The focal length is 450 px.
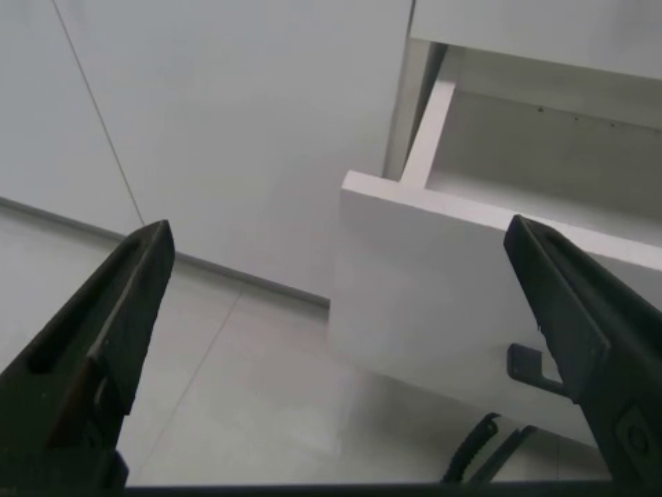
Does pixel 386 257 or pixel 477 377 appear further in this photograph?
pixel 477 377

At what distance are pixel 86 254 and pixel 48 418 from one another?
765mm

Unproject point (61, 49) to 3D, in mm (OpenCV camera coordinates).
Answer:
(-273, -202, 435)

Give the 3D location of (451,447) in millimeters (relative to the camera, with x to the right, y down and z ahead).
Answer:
(149, 248, 558)

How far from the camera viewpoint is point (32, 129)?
1.784 ft

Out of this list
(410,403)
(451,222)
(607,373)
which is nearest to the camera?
(607,373)

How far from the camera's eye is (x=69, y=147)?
21.48 inches

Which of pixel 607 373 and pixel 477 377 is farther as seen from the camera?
pixel 477 377

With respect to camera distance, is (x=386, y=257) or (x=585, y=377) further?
(x=386, y=257)

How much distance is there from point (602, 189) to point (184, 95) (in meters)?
0.445

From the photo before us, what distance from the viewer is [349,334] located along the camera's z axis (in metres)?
0.323

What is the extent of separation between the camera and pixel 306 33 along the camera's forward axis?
1.153 feet

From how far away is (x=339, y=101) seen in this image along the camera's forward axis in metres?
0.387

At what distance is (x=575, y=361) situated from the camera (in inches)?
3.82

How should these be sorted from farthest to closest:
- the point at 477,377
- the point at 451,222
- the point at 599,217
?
the point at 599,217, the point at 477,377, the point at 451,222

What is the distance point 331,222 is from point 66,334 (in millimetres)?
430

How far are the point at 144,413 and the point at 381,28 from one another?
52.9 centimetres

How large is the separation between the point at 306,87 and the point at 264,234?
21.6 centimetres

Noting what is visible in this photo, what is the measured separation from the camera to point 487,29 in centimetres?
31.8

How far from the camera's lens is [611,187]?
49.1cm

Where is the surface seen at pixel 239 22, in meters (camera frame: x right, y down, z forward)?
(-0.075, -0.184, 0.360)

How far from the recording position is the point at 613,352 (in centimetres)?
8.6

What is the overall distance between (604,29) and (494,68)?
24.8 cm
